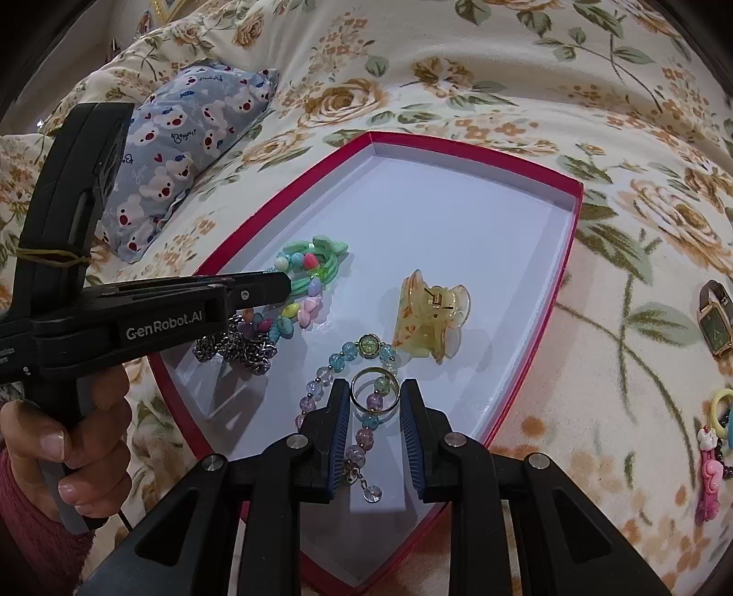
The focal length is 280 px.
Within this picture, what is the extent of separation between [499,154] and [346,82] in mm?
393

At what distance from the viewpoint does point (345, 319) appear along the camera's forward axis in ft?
0.546

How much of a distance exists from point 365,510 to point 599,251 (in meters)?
0.220

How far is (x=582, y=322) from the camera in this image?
0.129 metres

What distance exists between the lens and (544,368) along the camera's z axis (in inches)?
4.77

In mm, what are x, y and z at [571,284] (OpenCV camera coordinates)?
(125, -19, 145)

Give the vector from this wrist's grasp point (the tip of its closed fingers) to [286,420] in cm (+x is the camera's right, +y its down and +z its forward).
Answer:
(-4.7, 2.0, 1.0)

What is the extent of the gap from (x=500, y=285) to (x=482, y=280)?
1.1cm

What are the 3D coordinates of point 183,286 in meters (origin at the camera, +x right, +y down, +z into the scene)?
(-0.071, -0.011, 0.090)

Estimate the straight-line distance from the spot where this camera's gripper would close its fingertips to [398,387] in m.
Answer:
0.013

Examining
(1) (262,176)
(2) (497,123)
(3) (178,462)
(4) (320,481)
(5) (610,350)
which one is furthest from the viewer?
(1) (262,176)

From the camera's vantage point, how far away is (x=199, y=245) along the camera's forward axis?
30.4cm

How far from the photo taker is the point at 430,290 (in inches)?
5.19

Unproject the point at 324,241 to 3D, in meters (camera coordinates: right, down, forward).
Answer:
(-0.032, -0.049, 0.183)

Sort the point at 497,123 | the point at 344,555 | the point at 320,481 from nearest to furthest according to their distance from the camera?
the point at 320,481
the point at 344,555
the point at 497,123

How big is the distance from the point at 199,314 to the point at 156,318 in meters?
0.018

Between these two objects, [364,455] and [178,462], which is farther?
[178,462]

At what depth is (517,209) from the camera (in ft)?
0.609

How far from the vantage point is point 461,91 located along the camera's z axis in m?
0.336

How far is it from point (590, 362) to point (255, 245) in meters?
0.250

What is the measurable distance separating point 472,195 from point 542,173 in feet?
0.212

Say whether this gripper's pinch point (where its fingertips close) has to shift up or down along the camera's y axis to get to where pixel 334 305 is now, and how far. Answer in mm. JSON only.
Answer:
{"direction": "up", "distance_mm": 42}

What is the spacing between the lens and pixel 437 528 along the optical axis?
0.303ft

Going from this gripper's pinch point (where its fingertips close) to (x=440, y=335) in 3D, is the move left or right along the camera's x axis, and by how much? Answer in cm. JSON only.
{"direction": "right", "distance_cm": 3.1}

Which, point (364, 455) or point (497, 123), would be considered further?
point (497, 123)

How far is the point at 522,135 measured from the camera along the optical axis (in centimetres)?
25.5

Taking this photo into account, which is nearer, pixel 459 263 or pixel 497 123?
pixel 459 263
